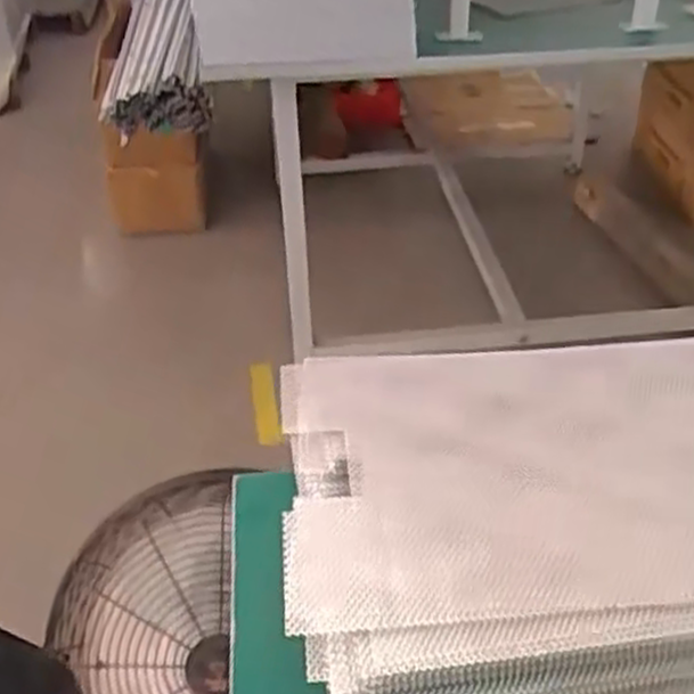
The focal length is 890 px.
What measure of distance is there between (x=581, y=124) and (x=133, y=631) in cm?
222.4

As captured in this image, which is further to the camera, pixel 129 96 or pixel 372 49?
pixel 129 96

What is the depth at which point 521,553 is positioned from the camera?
501mm

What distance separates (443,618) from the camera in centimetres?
46.4

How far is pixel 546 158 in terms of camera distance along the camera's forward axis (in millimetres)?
2521

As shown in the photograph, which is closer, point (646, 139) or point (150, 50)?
point (150, 50)

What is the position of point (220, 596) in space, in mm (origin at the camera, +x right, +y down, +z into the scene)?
(-149, 297, 1048)

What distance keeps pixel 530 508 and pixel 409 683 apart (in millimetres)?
136

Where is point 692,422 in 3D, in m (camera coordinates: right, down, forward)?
(0.235, 0.052, 0.594)

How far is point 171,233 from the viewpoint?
2.549m

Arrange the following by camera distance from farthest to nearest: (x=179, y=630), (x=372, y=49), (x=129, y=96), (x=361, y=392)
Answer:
(x=129, y=96), (x=372, y=49), (x=179, y=630), (x=361, y=392)

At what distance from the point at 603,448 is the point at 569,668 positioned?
16.4 cm

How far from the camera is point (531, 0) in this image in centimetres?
181.1

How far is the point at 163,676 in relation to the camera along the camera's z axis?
1.037m

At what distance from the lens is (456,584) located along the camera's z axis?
18.99 inches

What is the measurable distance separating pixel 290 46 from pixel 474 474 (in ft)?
3.379

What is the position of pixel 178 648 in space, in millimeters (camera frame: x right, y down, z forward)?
(-198, 358, 1041)

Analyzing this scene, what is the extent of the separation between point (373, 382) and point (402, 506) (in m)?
0.129

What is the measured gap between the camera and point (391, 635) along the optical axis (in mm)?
455

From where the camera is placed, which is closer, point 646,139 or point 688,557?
point 688,557

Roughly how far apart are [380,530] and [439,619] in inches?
2.87

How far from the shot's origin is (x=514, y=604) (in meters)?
0.466

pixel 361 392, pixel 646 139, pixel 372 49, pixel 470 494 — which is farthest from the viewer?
pixel 646 139
